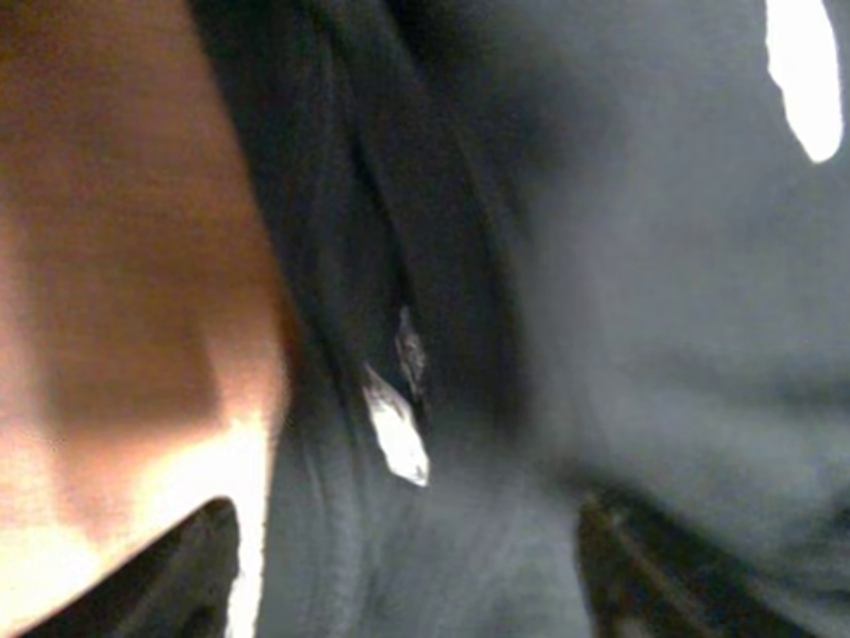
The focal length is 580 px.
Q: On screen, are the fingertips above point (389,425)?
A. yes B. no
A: B
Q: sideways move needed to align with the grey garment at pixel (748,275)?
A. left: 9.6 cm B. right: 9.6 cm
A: B
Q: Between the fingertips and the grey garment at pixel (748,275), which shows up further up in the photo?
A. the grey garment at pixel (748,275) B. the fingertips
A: A
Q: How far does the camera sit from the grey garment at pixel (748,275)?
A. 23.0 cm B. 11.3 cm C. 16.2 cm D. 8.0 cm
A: C
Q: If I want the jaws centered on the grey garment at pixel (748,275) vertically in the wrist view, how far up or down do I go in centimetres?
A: up: 1.2 cm
